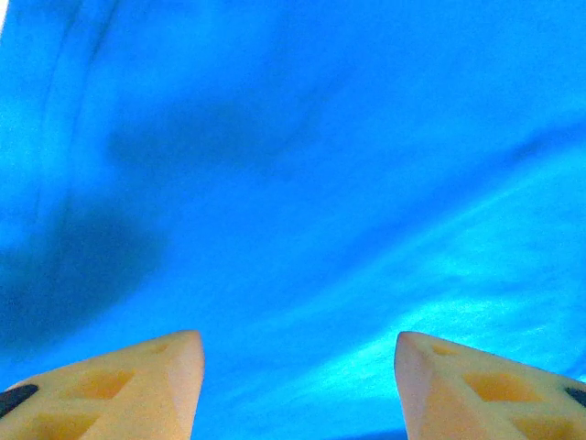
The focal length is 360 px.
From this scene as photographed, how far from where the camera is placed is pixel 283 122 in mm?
119

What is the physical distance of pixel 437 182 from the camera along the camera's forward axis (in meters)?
0.168

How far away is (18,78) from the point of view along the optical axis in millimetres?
81

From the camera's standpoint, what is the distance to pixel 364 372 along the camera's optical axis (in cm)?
18.7

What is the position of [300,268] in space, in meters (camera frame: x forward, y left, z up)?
(0.142, -0.003, -0.019)

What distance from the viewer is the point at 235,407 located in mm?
146

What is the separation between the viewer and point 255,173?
0.120 m

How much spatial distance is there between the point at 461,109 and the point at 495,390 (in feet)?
0.423

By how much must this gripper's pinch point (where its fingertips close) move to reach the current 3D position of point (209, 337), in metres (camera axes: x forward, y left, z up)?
(0.037, 0.032, -0.009)

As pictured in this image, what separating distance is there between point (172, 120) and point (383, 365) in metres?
0.164

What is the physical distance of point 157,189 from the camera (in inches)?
4.13

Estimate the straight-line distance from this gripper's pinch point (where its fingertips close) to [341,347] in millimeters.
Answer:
85

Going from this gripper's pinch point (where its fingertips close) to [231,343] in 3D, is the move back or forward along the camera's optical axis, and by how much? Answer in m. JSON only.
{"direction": "forward", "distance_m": 0.043}

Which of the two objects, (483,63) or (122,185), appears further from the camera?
(483,63)

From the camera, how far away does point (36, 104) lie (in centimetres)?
8.4

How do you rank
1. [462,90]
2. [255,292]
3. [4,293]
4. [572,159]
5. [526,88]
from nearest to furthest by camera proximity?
[4,293]
[255,292]
[462,90]
[526,88]
[572,159]

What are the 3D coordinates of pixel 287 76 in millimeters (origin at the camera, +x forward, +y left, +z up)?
(114, 2, 46)

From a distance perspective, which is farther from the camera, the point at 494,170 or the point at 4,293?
the point at 494,170

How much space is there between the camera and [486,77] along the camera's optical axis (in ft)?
0.532

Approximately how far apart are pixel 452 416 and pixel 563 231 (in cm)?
25.7

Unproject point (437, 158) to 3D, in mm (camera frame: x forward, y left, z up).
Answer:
(163, -66, 28)

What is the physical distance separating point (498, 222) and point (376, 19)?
0.467 feet

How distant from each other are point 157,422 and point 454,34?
16.5 centimetres

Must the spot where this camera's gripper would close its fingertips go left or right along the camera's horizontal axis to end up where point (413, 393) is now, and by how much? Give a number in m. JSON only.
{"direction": "right", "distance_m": 0.026}

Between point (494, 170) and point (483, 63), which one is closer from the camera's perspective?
point (483, 63)

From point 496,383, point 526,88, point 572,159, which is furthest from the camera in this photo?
point 572,159

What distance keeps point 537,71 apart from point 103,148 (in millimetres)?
203
